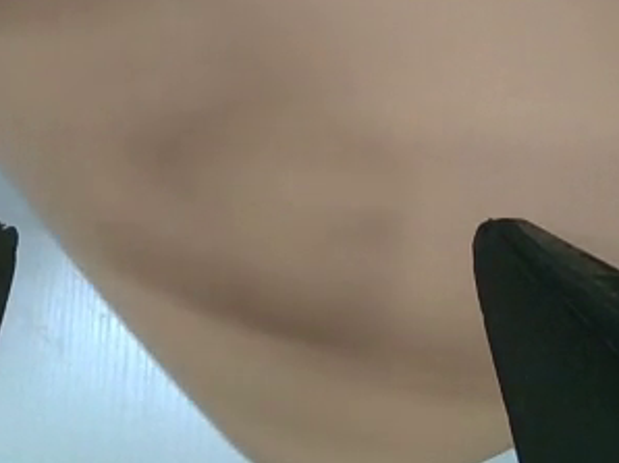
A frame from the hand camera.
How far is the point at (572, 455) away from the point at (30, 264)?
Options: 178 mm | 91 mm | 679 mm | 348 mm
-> 348 mm
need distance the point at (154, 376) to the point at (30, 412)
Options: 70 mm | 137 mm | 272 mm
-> 70 mm
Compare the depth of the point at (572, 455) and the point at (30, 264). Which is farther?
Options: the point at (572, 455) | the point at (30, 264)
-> the point at (30, 264)
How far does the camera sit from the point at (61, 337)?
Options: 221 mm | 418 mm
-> 418 mm
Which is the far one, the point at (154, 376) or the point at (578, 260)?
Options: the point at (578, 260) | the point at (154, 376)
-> the point at (154, 376)
